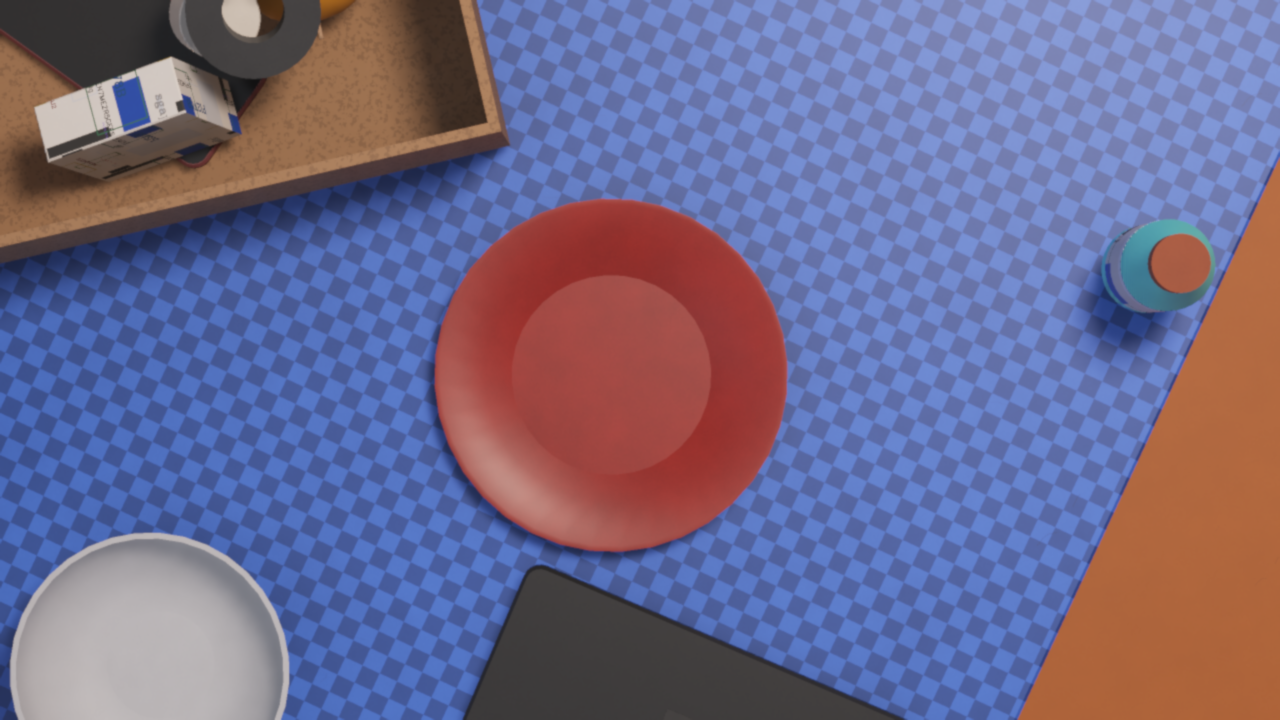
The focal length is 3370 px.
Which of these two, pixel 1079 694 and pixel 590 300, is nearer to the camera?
pixel 590 300

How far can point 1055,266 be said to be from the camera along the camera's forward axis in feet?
5.99

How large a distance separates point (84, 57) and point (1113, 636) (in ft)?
3.50

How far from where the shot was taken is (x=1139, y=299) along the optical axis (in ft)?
5.71

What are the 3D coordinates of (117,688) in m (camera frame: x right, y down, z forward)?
(-0.282, 0.177, 1.821)

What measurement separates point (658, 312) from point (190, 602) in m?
0.30

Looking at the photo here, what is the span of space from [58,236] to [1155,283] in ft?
1.84

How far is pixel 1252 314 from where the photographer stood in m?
2.56

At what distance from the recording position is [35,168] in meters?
1.82

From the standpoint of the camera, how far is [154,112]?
5.672ft

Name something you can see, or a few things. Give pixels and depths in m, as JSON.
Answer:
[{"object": "bottle", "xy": [1158, 266], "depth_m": 1.702}, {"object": "box", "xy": [137, 120], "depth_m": 1.731}]

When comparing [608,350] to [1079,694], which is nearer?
[608,350]

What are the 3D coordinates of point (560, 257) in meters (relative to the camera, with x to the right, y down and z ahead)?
(-0.043, -0.055, 1.814)

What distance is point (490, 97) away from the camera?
1704 millimetres

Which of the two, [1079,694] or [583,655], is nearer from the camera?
[583,655]

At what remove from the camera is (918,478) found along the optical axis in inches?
71.84

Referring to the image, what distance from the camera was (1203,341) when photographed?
256.3 centimetres

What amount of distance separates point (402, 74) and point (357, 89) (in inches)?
1.01
